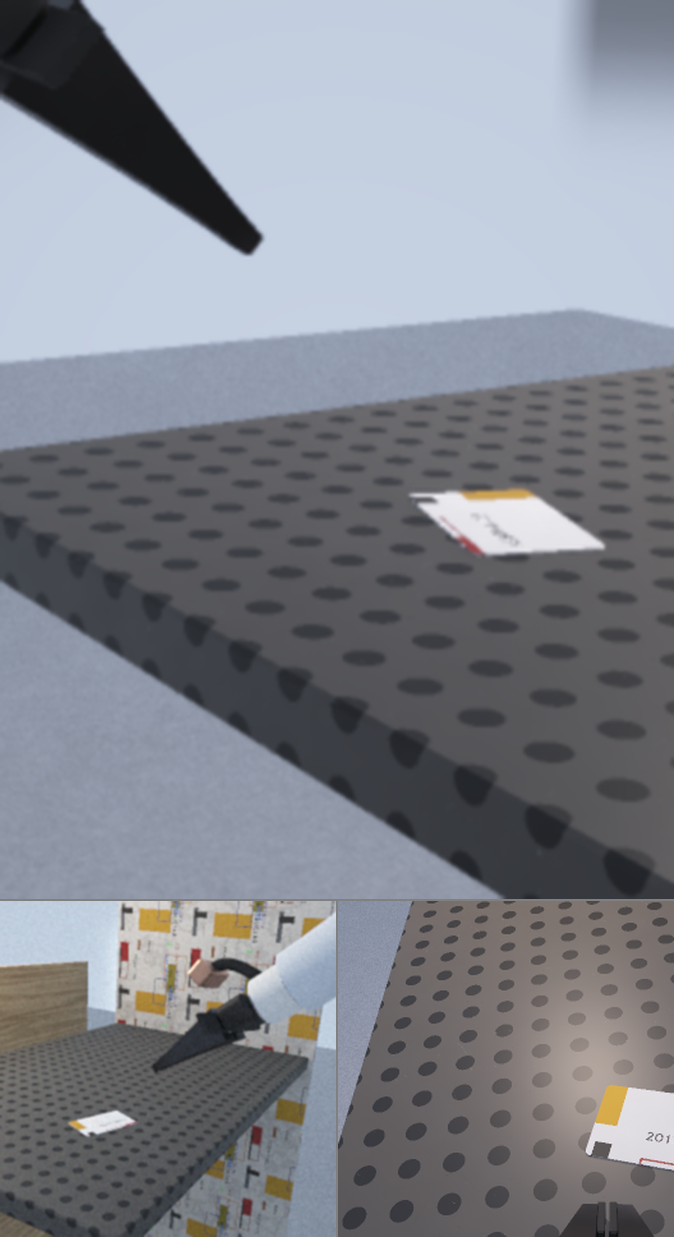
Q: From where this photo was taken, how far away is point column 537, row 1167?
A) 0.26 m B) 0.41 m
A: A) 0.26 m
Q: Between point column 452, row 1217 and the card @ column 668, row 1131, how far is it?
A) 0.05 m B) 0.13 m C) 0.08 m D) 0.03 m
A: B) 0.13 m
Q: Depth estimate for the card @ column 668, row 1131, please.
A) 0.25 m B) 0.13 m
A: A) 0.25 m
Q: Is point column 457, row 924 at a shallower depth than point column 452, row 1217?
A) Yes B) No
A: B) No
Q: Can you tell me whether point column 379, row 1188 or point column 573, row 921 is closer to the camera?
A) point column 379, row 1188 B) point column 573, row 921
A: A) point column 379, row 1188
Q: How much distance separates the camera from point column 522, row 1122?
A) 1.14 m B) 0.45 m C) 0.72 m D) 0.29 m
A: D) 0.29 m
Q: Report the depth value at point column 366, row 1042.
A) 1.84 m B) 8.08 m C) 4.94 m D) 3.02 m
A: A) 1.84 m
